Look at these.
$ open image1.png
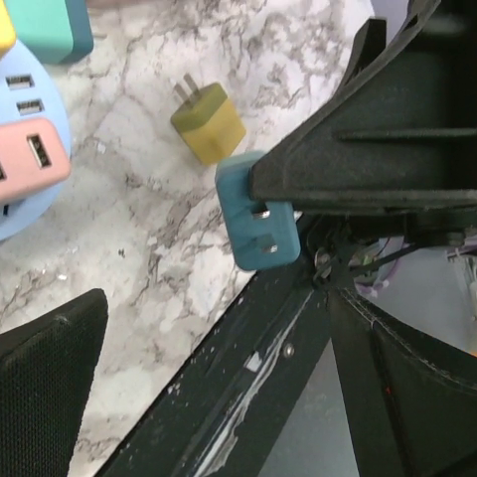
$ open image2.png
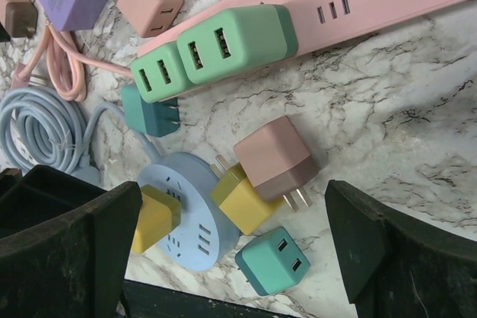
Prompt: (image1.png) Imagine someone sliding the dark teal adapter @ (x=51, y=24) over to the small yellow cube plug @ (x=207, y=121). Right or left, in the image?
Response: right

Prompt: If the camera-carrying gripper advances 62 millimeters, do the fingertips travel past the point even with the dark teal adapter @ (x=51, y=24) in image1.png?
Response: No

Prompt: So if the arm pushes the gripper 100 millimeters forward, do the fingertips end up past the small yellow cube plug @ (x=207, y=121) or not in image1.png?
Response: No

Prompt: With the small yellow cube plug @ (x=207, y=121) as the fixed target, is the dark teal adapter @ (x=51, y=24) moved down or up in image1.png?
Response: down

